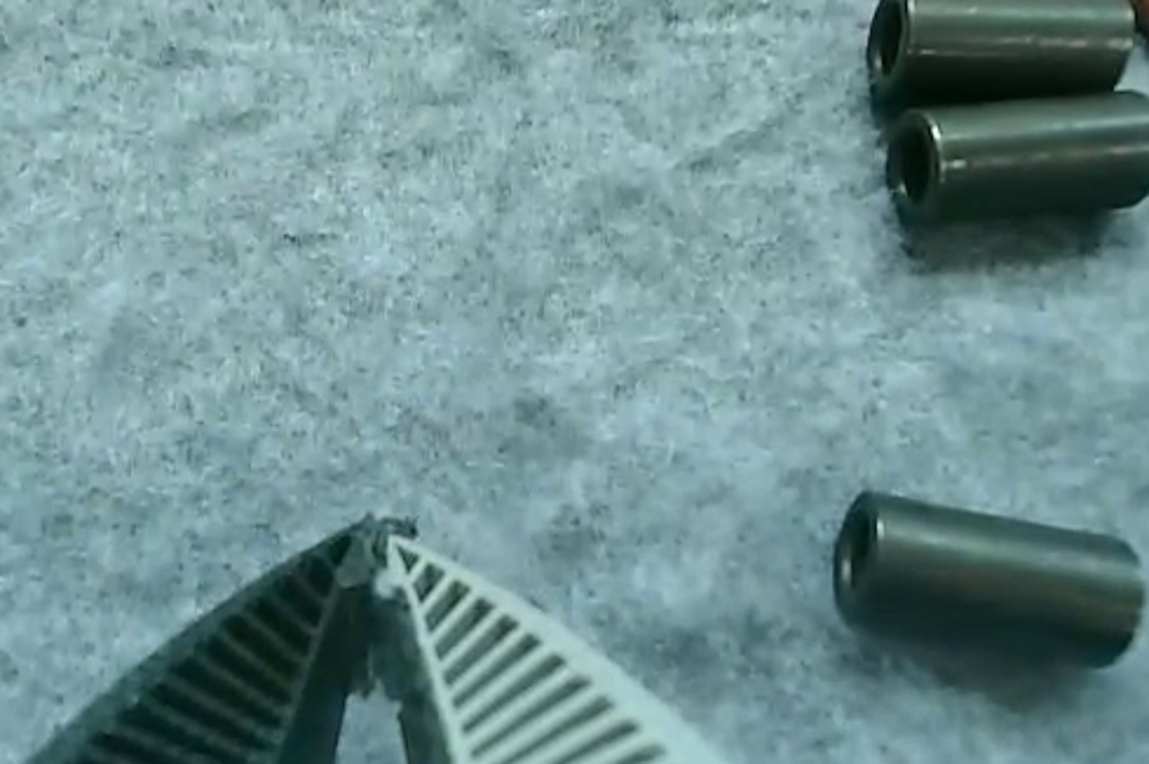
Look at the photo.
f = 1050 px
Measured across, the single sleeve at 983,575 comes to 1.7 cm.
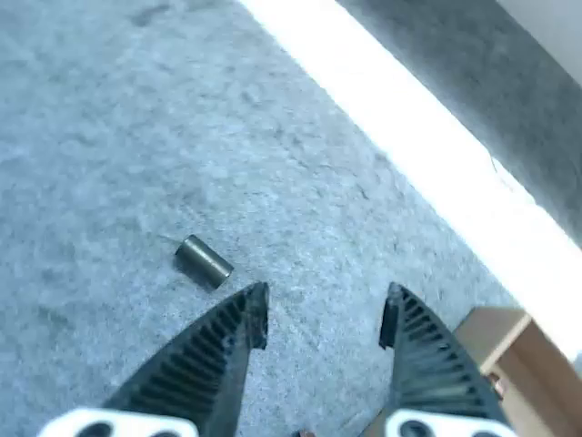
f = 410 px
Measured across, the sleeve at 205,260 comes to 1.5 cm.
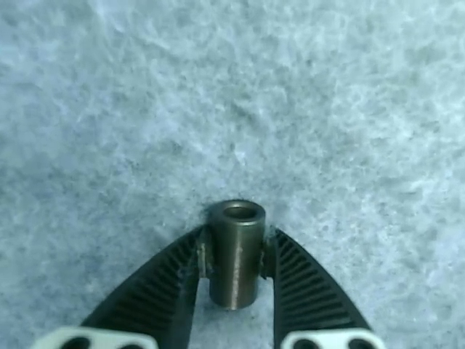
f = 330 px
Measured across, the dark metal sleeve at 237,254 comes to 1.7 cm.
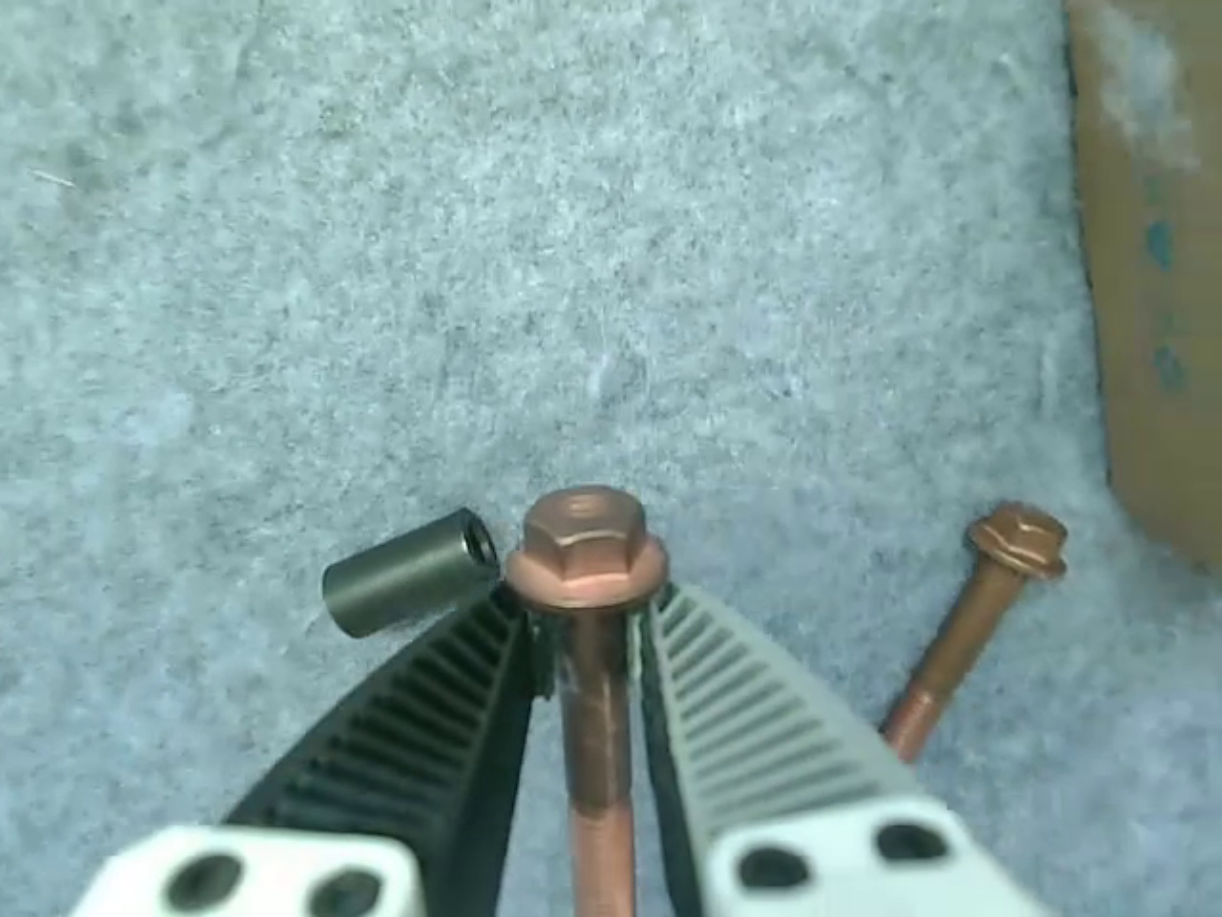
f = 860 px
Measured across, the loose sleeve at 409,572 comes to 1.8 cm.
